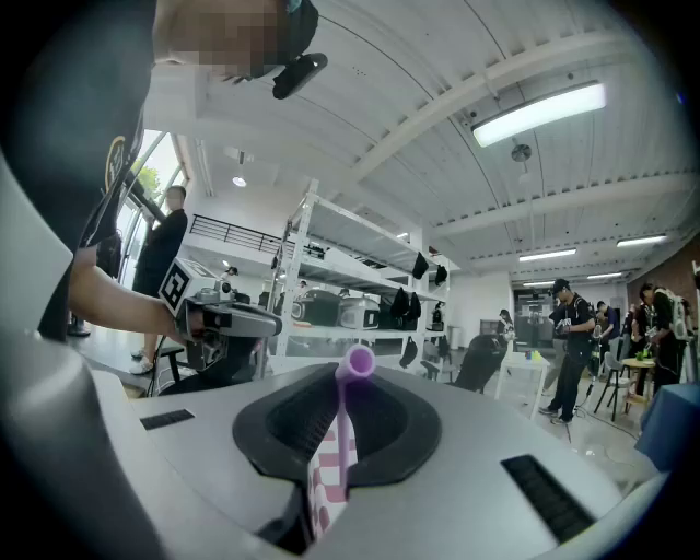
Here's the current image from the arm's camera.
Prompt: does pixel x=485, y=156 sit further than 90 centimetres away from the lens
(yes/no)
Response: yes

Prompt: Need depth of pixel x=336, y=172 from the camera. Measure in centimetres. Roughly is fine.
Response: 182 centimetres

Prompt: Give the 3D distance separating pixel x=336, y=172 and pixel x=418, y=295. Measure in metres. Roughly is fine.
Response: 1.72 metres

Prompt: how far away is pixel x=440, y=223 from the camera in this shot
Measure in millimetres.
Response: 2764 millimetres

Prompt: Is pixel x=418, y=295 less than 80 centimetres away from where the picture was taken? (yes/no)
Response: no

